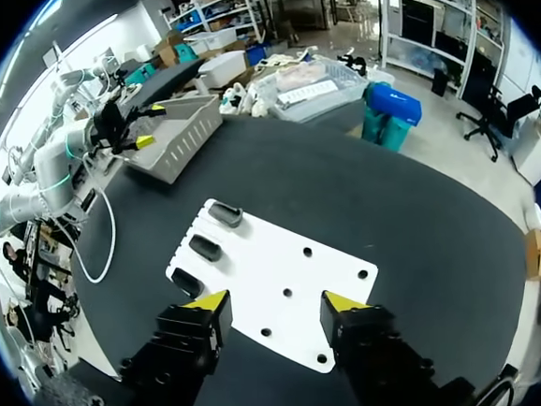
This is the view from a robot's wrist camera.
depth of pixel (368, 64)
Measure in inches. 81.1 in.
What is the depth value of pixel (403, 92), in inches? 63.3 in.
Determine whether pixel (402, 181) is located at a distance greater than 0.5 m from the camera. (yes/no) No.
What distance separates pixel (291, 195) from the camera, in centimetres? 32.0 cm.
